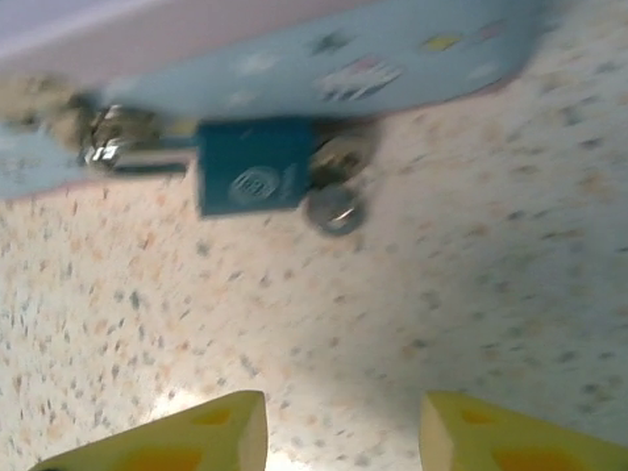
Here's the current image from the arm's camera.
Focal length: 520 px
Question: What is the distance between the camera and the spot at pixel [498, 148], in centimeters? Format: JSON
Answer: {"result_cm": 11.7}

Question: Which is farther from the spot the photo was taken from, the spot at pixel [404, 251] or the spot at pixel [82, 429]? Format: JSON
Answer: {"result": "spot at pixel [82, 429]"}

Question: What's the extra depth of the padlock at [254, 167] beyond the spot at pixel [188, 446], in centimeters? Format: JSON
Answer: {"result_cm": 4.0}

Question: Is the spot at pixel [117, 383] nearer to the point the photo was taken from than the spot at pixel [315, 442]? Format: JSON
Answer: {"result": false}

Question: The spot at pixel [15, 425] closer than 9 centimeters to the lens? Format: JSON
Answer: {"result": false}

Question: Distance of the spot at pixel [117, 383] relative to the spot at pixel [188, 446], in centimeters? Format: JSON
Answer: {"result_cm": 8.9}

